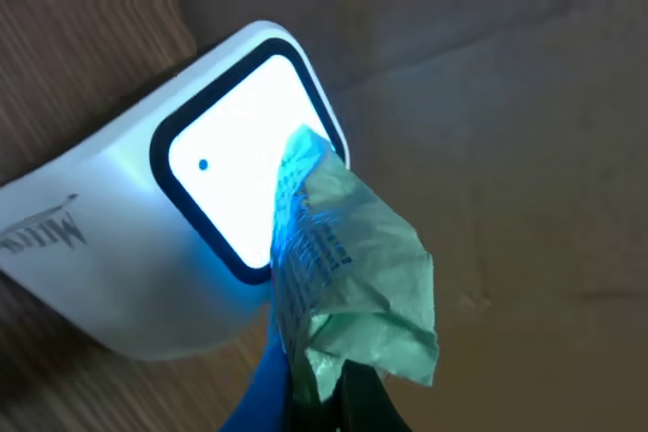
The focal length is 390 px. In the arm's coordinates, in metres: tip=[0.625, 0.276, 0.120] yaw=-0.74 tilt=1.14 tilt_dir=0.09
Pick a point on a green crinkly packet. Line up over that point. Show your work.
Green crinkly packet: pixel (360, 282)
Going straight down, the gripper lands at: (327, 357)
Error right in the image: about -0.015 m (measured in the arm's xy plane; from this camera angle, the point appears right of the landing spot)
Error up in the image: about 0.015 m
Image right, in the arm's axes = (cos(yaw), sin(yaw)) = (cos(-0.74), sin(-0.74)) = (0.738, -0.674)
Image up, in the arm's axes = (-sin(yaw), cos(yaw)) = (0.674, 0.738)
Move = error right * image right + error up * image up = -0.015 * (0.738, -0.674) + 0.015 * (0.674, 0.738) = (-0.001, 0.021) m
Target = tip + move = (0.625, 0.276) + (-0.001, 0.021) = (0.624, 0.297) m
Length of the move = sqrt((-0.001)^2 + 0.021^2) = 0.021 m
Already lined up (within 0.02 m)? 0.021 >= 0.02, so no
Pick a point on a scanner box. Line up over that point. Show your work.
Scanner box: pixel (127, 270)
Going straight down, the gripper lands at: (327, 357)
Error right in the image: about -0.018 m
Error up in the image: about 0.024 m
Image right, in the arm's axes = (cos(yaw), sin(yaw)) = (cos(-0.74), sin(-0.74)) = (0.738, -0.674)
Image up, in the arm's axes = (-sin(yaw), cos(yaw)) = (0.674, 0.738)
Move = error right * image right + error up * image up = -0.018 * (0.738, -0.674) + 0.024 * (0.674, 0.738) = (0.003, 0.030) m
Target = tip + move = (0.625, 0.276) + (0.003, 0.030) = (0.628, 0.306) m
Length of the move = sqrt(0.003^2 + 0.030^2) = 0.030 m
Already lined up (within 0.02 m)? 0.030 >= 0.02, so no
